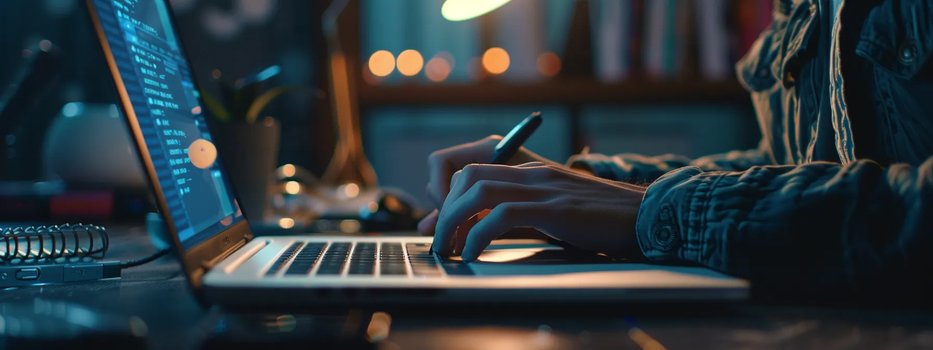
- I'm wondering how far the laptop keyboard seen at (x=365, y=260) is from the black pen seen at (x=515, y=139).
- They're about 25 centimetres apart.
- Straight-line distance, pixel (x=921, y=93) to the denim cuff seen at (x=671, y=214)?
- I'd say 25 centimetres.
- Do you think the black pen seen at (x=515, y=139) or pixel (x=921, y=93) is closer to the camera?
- It's pixel (x=921, y=93).
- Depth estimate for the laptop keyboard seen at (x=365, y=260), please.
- Maybe 47 centimetres.
